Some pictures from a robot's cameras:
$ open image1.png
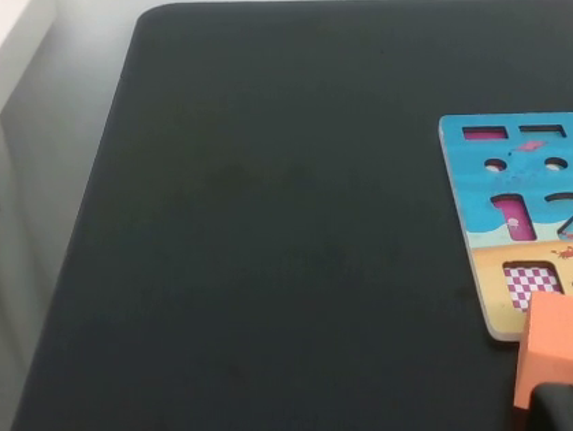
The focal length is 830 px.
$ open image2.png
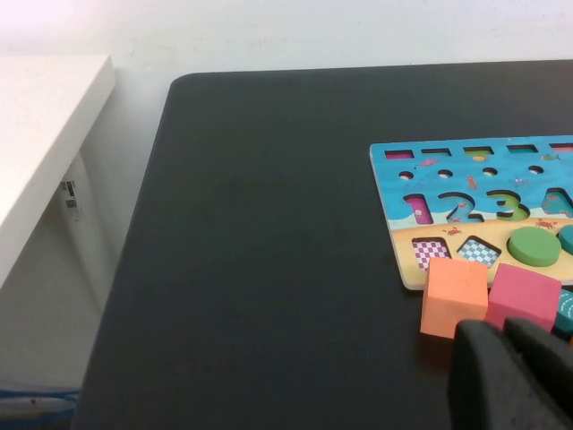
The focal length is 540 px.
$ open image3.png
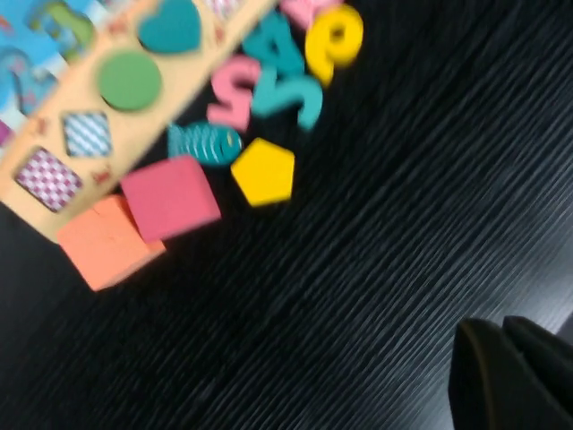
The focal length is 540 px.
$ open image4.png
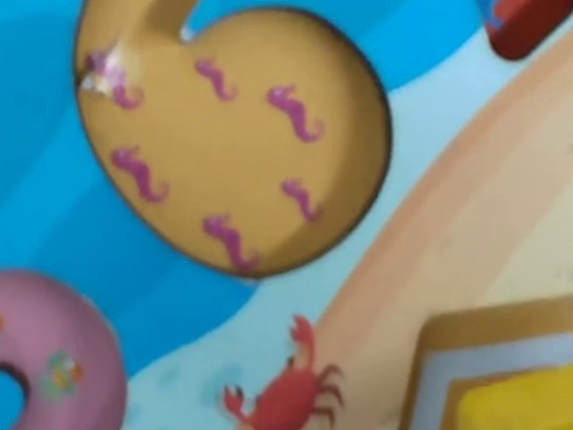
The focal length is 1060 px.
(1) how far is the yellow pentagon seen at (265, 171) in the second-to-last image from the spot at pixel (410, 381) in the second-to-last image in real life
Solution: 139 millimeters
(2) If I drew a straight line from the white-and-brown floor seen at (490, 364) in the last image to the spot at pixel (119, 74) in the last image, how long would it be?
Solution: 52 millimeters
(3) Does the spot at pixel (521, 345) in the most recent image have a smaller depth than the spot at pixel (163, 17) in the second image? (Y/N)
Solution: Y
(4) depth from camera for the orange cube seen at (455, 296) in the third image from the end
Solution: 326 millimeters
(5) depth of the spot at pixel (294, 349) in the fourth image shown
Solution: 118 millimeters
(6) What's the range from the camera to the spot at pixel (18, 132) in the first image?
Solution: 728 millimeters
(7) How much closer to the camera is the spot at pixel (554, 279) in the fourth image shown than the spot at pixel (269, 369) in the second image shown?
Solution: 204 millimeters
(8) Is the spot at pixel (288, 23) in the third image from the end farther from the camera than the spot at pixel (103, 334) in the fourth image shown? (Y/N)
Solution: Y
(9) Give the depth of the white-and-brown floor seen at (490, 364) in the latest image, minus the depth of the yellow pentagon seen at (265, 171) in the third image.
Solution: -178 millimeters
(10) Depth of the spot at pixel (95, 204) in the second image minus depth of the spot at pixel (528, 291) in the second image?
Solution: 342 millimeters
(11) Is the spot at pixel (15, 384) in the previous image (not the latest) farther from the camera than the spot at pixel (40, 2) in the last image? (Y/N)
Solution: Y
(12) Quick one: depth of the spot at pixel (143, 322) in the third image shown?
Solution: 302 millimeters
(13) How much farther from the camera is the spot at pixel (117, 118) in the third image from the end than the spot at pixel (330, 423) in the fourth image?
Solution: 566 millimeters
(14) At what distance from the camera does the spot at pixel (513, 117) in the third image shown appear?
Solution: 302 millimeters
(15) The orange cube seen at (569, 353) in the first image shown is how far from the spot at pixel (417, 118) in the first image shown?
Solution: 225 millimeters
